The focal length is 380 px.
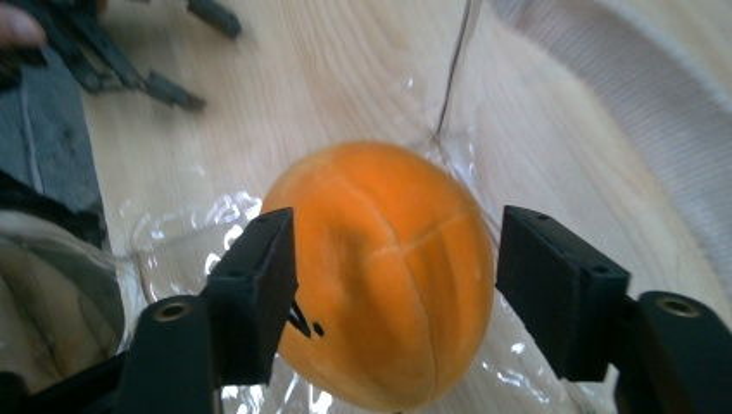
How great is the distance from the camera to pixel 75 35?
23.3 centimetres

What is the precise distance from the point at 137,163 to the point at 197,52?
0.101m

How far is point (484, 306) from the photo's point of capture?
5.60 inches

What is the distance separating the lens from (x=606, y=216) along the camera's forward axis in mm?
246

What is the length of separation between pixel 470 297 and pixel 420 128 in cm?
16.1

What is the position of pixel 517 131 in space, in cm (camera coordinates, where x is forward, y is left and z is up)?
(26.5, -10.7, 5.3)

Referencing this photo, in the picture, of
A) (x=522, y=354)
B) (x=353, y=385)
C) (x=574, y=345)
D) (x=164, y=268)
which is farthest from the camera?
(x=164, y=268)

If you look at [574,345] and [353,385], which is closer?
[574,345]

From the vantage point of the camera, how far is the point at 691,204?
0.105 meters

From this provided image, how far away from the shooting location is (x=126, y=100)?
295 mm

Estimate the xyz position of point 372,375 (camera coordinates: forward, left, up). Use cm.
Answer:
(13.0, -0.2, -5.8)

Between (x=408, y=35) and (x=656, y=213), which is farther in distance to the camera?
(x=408, y=35)

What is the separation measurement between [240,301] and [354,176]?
75mm

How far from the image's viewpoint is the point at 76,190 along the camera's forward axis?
0.996 meters

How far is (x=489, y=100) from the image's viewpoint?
0.272 m

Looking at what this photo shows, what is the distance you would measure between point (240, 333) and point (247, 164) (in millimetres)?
221

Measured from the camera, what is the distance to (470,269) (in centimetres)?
13.8
